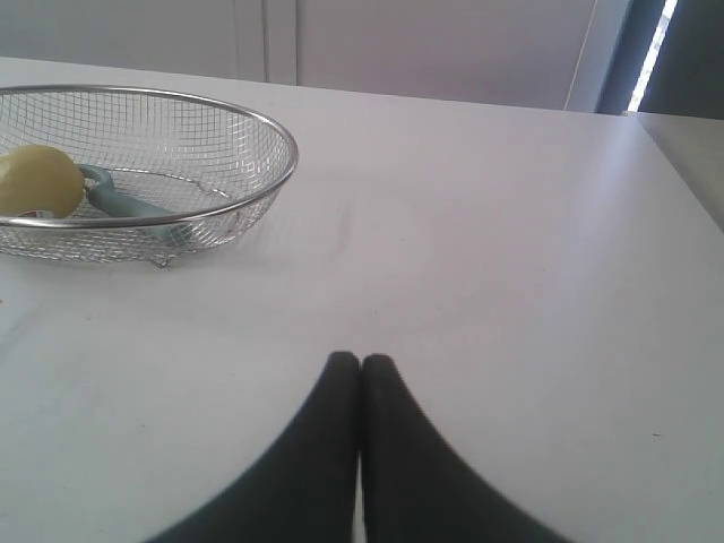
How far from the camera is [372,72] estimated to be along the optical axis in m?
0.897

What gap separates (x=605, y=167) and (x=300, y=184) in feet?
1.007

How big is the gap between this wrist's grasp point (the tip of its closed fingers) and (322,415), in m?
0.033

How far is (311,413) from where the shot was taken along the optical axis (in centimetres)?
8.9

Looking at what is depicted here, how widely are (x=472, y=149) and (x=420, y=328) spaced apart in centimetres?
28.7

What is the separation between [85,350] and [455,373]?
222mm

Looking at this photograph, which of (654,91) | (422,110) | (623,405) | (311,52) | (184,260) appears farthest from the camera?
(311,52)

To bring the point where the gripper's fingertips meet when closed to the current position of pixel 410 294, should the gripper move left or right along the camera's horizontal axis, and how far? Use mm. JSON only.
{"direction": "right", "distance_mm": 35}

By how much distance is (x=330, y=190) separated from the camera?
508 millimetres

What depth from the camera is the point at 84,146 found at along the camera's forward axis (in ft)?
1.644

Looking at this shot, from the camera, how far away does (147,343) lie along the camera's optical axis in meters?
0.344

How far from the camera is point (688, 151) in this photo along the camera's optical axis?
2.012ft

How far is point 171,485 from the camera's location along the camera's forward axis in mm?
267

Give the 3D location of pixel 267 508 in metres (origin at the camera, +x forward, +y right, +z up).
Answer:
(0.064, -0.011, -0.030)

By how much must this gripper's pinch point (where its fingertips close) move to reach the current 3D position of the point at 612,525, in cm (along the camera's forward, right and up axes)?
(13.8, 11.6, -9.6)

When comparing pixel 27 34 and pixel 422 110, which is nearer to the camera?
pixel 422 110

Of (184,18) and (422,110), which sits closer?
(422,110)

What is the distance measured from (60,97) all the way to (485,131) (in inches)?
16.78

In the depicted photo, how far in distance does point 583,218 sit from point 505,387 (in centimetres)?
21.7

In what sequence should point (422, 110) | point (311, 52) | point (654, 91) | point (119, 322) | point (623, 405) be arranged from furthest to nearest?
point (311, 52) → point (654, 91) → point (422, 110) → point (119, 322) → point (623, 405)

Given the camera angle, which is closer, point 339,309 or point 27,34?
point 339,309

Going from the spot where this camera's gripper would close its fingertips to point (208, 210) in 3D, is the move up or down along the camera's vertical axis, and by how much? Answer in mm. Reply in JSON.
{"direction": "up", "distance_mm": 54}

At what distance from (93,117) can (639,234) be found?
480 mm

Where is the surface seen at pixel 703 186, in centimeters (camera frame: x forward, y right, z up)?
(54.7, 33.2, 5.8)

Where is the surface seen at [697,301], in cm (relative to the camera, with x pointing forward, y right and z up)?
(39.5, 23.6, -3.9)

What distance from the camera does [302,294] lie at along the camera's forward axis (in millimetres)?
385

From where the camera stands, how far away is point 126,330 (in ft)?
1.155
